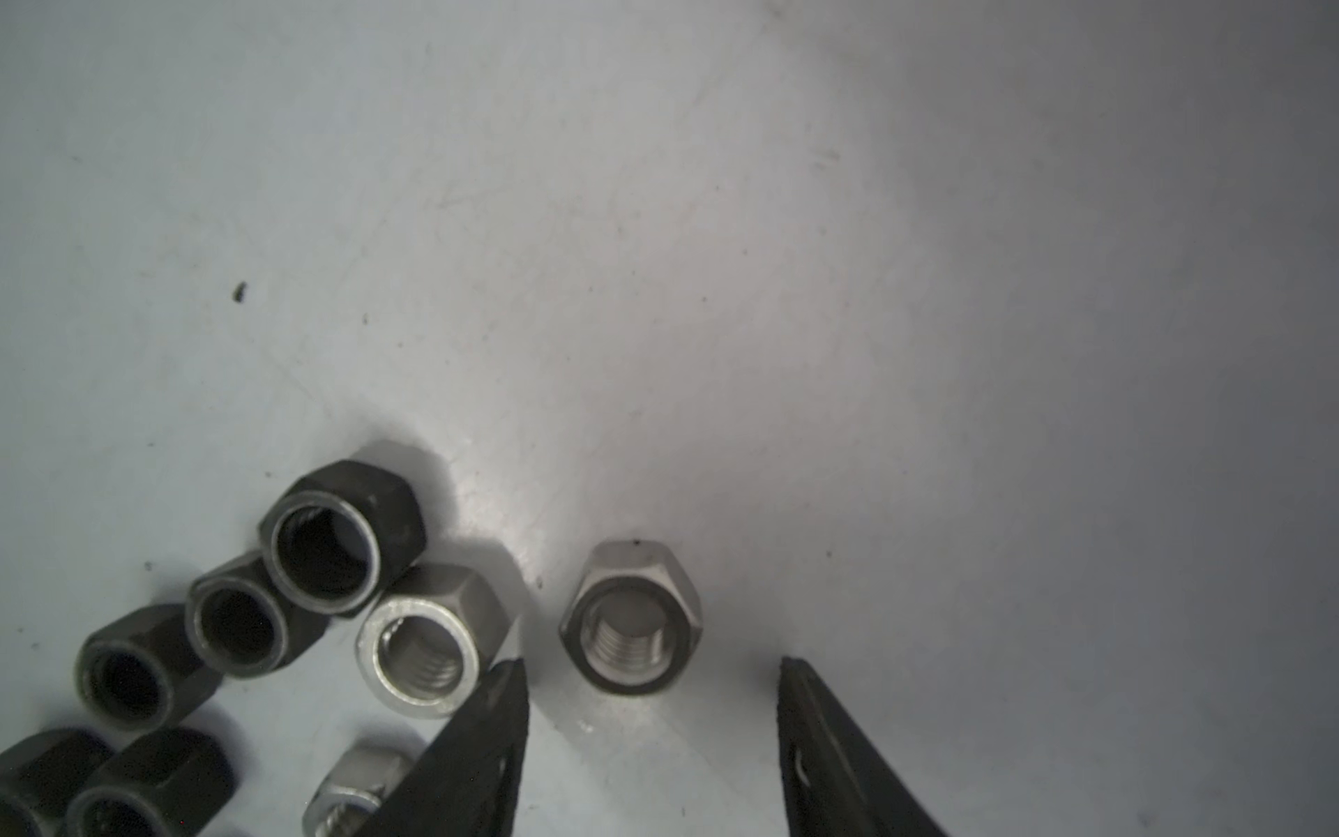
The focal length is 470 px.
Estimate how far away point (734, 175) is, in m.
0.081
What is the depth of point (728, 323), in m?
0.085
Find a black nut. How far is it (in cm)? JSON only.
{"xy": [318, 536], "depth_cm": 9.1}
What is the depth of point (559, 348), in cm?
8.7
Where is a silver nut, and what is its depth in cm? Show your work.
Location: (630, 629)
Endpoints: (576, 593), (696, 644)
Size in pixels = √((696 − 576)² + (644 − 593)²) = 130 px
Actual size ≈ 2.4 cm
Depth = focal length × actual size ÷ size in pixels = 470 × 2.4 ÷ 130 = 8.7 cm
